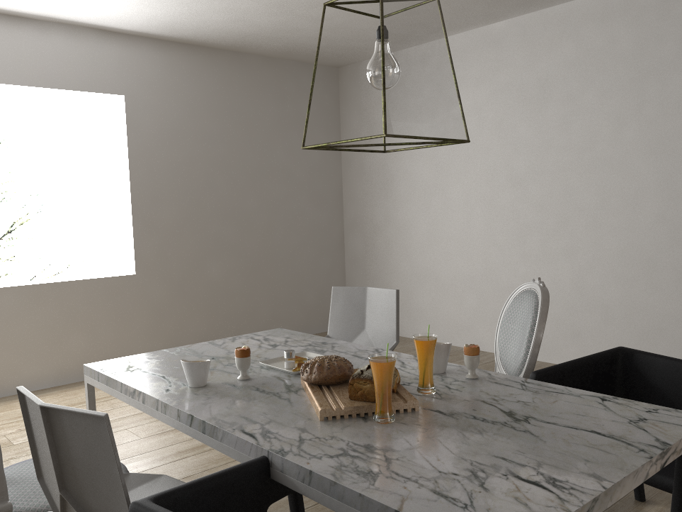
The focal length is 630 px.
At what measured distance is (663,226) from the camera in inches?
145

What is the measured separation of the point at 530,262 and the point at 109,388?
10.2ft

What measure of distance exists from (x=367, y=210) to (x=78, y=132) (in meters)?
2.41

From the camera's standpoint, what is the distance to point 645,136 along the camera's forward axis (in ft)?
12.2

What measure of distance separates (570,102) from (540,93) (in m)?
0.24

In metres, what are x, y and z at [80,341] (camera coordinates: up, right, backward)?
(-0.58, -1.77, -4.28)

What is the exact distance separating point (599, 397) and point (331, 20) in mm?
3326

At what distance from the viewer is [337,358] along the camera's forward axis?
1818 millimetres

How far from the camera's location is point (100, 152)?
15.5 feet

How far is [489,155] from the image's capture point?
4.56m

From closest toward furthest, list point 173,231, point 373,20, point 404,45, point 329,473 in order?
1. point 329,473
2. point 404,45
3. point 373,20
4. point 173,231

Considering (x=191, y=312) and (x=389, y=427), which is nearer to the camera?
(x=389, y=427)

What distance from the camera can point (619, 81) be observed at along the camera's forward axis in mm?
3815

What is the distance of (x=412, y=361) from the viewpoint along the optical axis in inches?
84.4

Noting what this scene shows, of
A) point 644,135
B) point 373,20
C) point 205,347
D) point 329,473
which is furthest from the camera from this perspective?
point 373,20

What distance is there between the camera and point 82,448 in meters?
1.26

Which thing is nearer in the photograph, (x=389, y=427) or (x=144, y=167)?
(x=389, y=427)

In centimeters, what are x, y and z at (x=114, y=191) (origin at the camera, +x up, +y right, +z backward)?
(49, -173, -481)

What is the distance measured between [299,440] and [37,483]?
818 mm

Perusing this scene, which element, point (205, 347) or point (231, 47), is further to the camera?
point (231, 47)

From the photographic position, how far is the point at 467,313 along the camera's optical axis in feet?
15.8

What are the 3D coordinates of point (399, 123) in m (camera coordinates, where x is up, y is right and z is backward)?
(0.30, 0.13, -1.43)

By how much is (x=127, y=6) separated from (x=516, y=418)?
3.45 m
